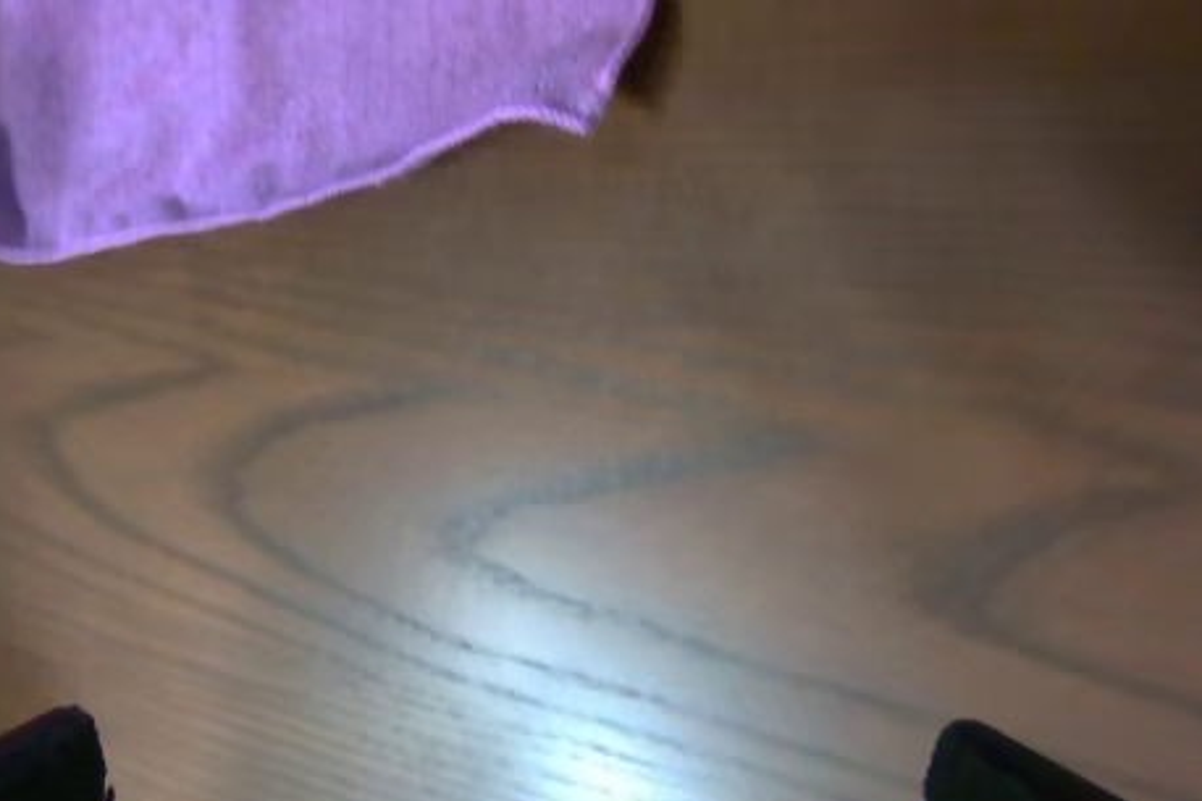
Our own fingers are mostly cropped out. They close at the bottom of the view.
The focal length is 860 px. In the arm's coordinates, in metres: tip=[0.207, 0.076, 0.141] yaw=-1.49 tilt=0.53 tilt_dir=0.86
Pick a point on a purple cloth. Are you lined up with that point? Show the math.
Purple cloth: at (137, 119)
Spot straight below the gripper: (722, 567)
Offset right in the picture: about -0.210 m
Offset up in the picture: about 0.148 m
Picture right, in the arm's axes = (cos(yaw), sin(yaw)) = (cos(-1.49), sin(-1.49)) = (0.081, -0.997)
Picture up, in the arm's axes = (-sin(yaw), cos(yaw)) = (0.997, 0.081)
Move = offset right * picture right + offset up * picture up = -0.210 * (0.081, -0.997) + 0.148 * (0.997, 0.081) = (0.131, 0.221) m
Goal = tip + move = (0.207, 0.076) + (0.131, 0.221) = (0.338, 0.297) m
Distance to move = sqrt(0.131^2 + 0.221^2) = 0.257 m
Lined up (within 0.02 m)? 0.257 >= 0.02, so no
